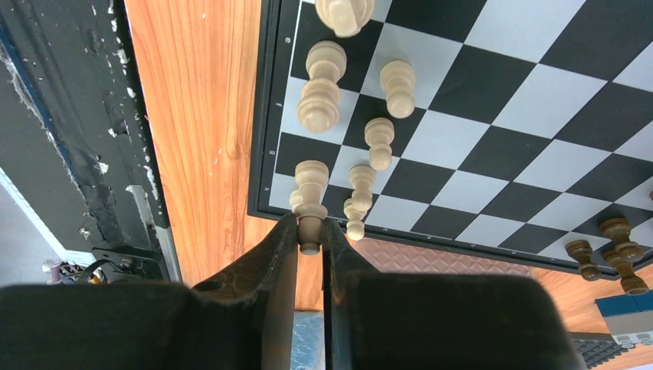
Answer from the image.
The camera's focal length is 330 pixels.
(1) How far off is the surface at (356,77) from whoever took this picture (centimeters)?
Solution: 15.7 cm
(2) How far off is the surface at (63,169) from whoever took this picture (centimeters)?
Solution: 25.2 cm
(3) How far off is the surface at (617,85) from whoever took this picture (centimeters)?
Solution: 15.0 cm
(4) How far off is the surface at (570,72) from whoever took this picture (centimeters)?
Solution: 14.7 cm
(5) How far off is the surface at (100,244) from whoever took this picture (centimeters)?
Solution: 33.8 cm
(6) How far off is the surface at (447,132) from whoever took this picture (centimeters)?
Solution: 17.7 cm
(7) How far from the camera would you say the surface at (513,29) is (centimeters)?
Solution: 13.5 cm
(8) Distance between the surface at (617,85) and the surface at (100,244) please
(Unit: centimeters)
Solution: 42.4 cm
